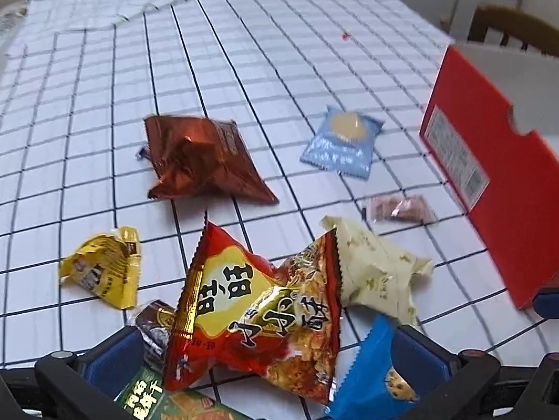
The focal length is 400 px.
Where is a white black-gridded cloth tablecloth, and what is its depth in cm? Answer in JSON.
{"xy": [273, 42], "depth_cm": 48.7}
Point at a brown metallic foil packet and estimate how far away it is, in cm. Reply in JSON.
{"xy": [197, 158], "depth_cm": 27.2}
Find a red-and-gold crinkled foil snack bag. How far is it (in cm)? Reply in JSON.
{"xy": [256, 312], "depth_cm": 19.1}
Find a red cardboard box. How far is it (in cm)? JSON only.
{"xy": [509, 179], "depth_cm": 25.6}
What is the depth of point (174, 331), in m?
0.195
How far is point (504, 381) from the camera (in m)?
0.079
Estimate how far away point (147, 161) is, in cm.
33.5
